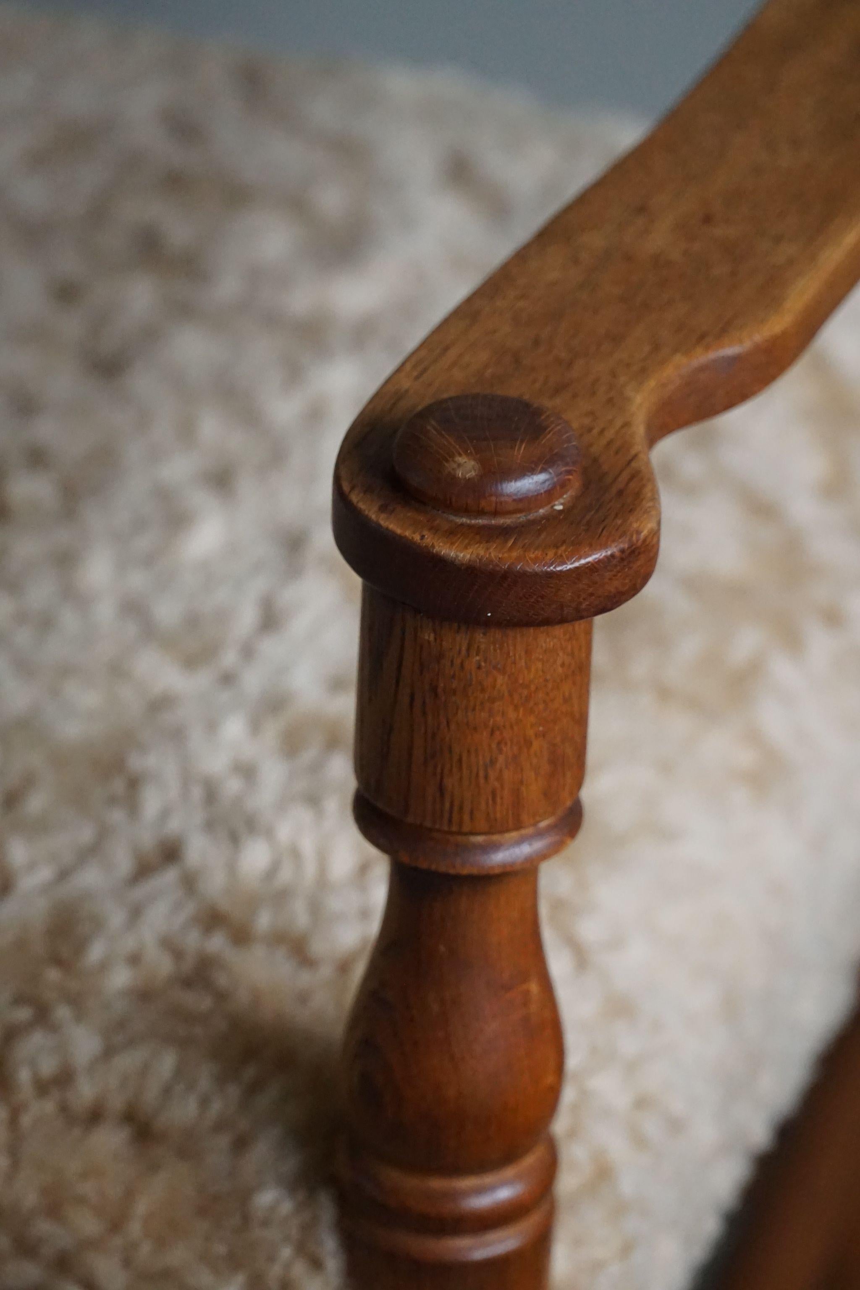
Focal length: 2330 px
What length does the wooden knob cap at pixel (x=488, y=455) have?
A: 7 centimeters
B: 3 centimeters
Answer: B
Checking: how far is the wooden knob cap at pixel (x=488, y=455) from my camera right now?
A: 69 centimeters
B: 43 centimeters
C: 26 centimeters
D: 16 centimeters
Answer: B
